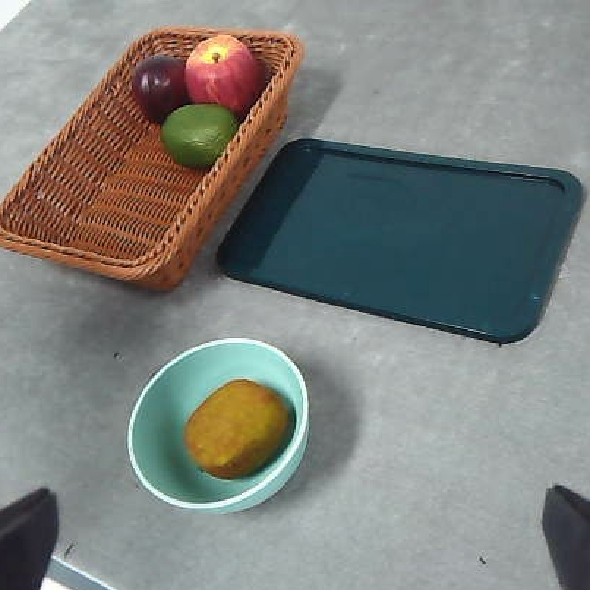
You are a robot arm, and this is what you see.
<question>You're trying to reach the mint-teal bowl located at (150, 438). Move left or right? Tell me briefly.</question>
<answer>The mint-teal bowl located at (150, 438)? left.</answer>
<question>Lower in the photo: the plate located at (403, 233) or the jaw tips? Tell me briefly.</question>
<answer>The jaw tips are lower in the photo.</answer>
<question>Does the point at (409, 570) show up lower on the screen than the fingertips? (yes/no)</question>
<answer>Yes.</answer>
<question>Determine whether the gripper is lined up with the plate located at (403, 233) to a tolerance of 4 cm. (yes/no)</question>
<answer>No</answer>
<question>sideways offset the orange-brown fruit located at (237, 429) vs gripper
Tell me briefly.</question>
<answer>4.0 cm left.</answer>
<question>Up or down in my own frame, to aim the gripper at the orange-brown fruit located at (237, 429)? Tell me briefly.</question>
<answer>Move the gripper down.</answer>
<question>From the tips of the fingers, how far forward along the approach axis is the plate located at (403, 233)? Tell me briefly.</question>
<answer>Roughly 42.3 cm.</answer>
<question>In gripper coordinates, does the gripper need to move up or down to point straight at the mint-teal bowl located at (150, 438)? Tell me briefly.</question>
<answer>Move the gripper down.</answer>
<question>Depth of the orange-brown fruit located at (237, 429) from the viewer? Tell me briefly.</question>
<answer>42.2 cm, roughly.</answer>
